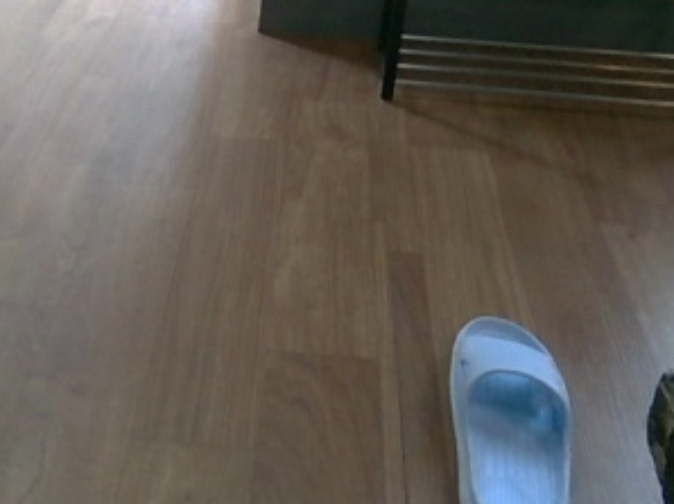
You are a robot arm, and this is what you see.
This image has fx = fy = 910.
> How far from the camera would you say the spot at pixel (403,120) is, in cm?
119.2 cm.
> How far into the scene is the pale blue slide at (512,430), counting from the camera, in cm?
73.4 cm.
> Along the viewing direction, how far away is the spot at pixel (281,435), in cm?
Its depth is about 74.1 cm.
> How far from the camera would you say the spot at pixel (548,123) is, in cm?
It's 121.3 cm away.
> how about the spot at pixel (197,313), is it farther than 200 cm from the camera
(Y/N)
N.
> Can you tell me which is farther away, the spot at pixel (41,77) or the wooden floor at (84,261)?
It's the spot at pixel (41,77).
